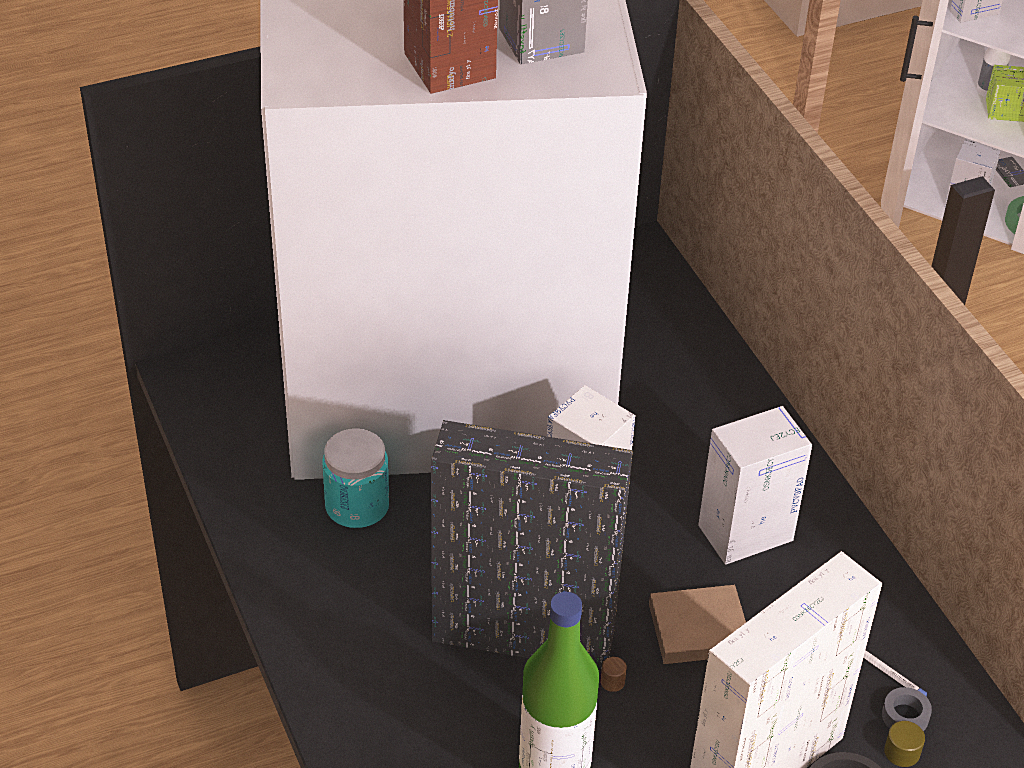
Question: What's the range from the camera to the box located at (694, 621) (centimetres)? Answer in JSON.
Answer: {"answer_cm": 222}

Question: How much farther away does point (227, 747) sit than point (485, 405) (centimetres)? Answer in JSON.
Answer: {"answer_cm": 63}

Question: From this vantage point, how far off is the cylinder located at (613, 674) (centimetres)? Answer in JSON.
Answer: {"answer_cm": 215}

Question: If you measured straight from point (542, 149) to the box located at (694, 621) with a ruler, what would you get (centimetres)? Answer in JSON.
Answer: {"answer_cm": 57}

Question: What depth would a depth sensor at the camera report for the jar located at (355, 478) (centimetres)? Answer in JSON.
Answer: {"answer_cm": 226}

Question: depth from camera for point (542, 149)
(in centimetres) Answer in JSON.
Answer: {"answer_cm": 205}

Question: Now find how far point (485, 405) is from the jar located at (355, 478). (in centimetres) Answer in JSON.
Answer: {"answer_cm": 18}

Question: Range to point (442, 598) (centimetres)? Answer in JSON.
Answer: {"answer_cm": 215}

